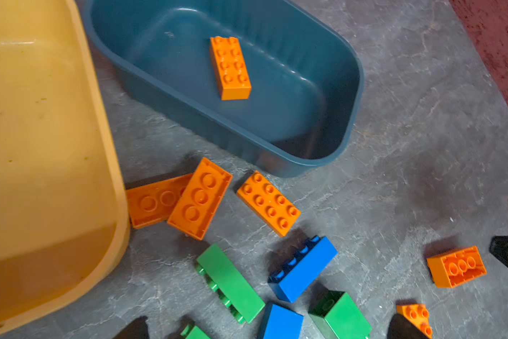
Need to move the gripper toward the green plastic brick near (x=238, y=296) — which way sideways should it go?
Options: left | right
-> left
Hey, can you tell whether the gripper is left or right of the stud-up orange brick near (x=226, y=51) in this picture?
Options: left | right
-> right
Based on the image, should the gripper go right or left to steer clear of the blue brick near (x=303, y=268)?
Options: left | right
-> left
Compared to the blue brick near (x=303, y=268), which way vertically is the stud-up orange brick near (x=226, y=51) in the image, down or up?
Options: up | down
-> up
